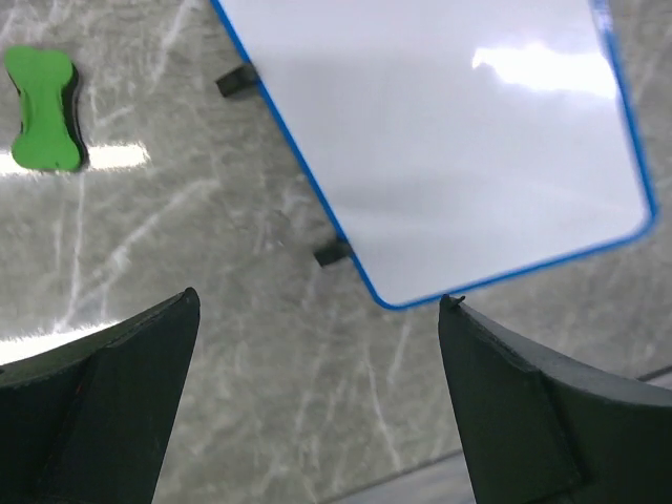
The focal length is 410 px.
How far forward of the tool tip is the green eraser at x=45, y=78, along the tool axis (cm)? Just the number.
16.2
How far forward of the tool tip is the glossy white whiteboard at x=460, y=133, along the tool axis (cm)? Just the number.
15.2
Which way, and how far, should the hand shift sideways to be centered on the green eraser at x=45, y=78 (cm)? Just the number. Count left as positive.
17.6
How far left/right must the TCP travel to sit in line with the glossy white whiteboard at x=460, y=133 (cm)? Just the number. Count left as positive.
-8.7
